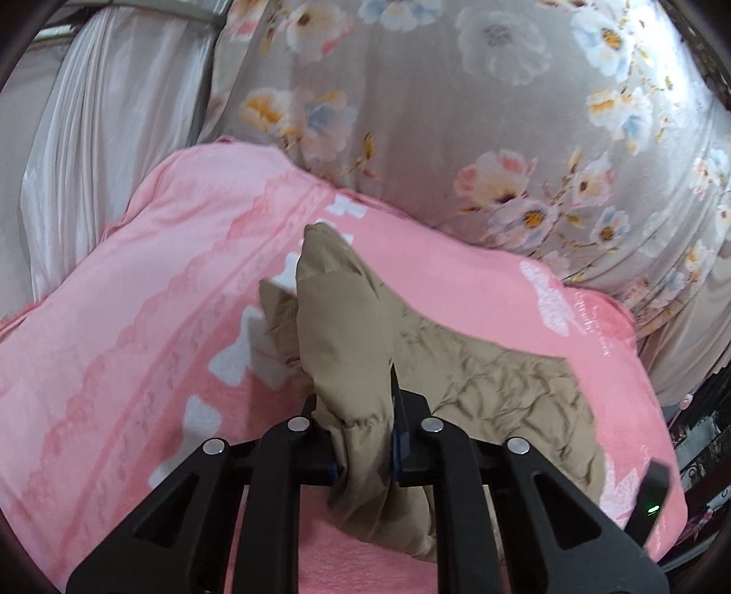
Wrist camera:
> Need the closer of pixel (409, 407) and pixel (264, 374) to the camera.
Pixel (409, 407)
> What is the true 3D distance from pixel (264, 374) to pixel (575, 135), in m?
Roughly 0.798m
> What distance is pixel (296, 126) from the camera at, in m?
Roughly 0.587m
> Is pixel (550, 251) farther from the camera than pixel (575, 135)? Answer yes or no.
Yes
